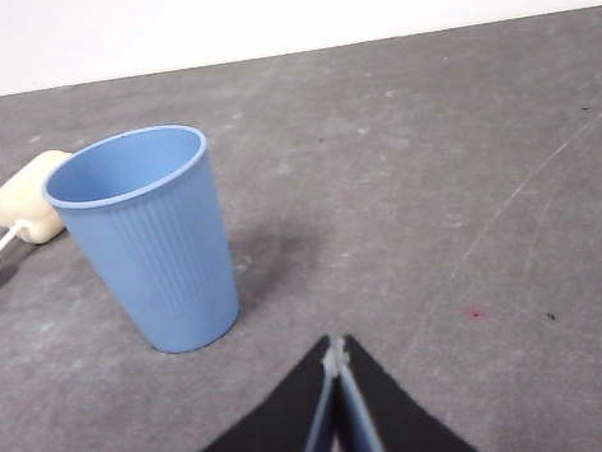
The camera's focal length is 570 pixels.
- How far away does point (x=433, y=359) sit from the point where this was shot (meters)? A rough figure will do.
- 0.27 meters
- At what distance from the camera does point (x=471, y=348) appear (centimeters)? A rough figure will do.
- 27 centimeters
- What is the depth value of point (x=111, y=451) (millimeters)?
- 276 millimeters
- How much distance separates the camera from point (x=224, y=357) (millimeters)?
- 311 millimeters
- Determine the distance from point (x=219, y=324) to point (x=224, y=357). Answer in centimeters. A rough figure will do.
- 2 centimeters
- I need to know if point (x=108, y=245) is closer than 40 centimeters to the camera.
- yes
